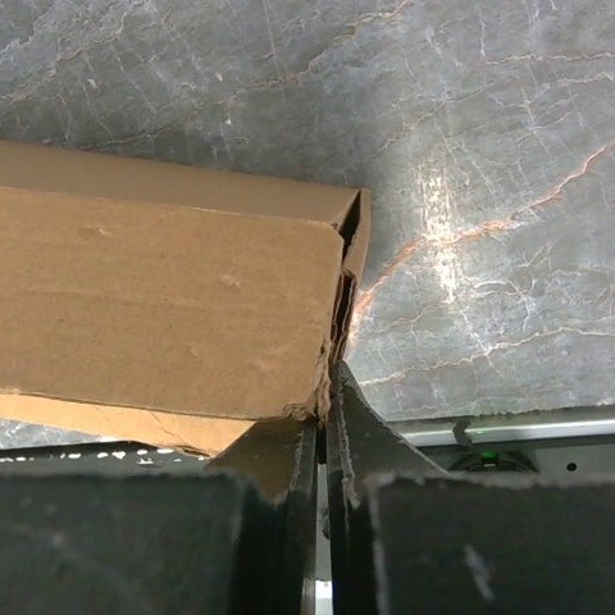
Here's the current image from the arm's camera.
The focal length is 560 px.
whats the distance to the cardboard near x=21, y=265 from the gripper fingers
Answer in cm. A rough figure will do. Write numbers in words.
Answer: Eight centimetres
